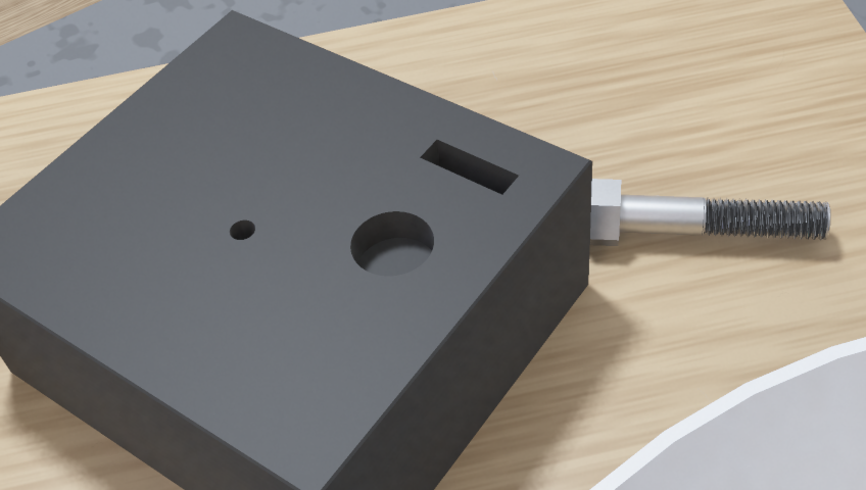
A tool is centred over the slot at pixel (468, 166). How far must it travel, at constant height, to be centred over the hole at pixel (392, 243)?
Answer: 1.1 in
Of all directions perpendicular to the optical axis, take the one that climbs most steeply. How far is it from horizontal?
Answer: 40°
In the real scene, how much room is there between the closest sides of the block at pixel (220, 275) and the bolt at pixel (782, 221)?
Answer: 0.3 in
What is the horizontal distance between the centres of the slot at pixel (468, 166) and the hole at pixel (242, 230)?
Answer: 2.0 in
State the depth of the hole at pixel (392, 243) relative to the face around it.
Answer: 0.4 in
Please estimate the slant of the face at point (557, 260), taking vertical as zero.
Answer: 0°
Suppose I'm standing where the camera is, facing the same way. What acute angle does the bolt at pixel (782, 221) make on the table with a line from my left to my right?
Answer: 7°
